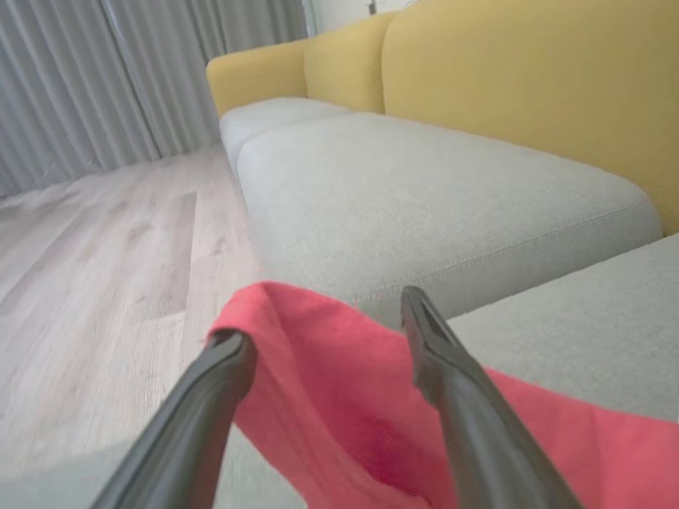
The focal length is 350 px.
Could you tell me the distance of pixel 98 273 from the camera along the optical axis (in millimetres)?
1285

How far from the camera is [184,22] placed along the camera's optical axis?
275.5 centimetres

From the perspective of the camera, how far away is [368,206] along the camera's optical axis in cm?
53.4

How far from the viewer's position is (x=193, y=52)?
112.53 inches

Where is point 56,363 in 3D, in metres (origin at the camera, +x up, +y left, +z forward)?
(-0.288, 0.751, 0.871)

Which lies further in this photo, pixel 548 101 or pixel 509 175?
pixel 548 101

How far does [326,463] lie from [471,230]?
401mm

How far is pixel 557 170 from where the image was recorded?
1.862 ft

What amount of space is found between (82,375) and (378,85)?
139.9 centimetres

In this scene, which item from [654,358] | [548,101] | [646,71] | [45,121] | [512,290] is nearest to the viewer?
[654,358]

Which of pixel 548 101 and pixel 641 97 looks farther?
pixel 548 101

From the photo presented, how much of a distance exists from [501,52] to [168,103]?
2944 mm

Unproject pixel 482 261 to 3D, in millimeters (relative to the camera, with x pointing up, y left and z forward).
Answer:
(-9, -177, 434)

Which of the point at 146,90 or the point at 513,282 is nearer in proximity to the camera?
the point at 513,282

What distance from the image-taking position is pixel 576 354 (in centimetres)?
22.6

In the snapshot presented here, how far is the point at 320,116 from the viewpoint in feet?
4.299

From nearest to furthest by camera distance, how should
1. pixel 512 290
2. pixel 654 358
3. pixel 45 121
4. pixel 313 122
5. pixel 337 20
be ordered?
pixel 654 358, pixel 512 290, pixel 313 122, pixel 337 20, pixel 45 121

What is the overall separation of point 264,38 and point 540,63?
2.911m

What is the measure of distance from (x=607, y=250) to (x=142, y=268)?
135.0 cm

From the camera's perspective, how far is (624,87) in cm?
55.0

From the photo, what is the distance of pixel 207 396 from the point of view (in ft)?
0.226

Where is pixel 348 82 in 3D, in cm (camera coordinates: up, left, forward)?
(79.7, -4.0, 163.9)

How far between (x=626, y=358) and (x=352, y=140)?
0.761m
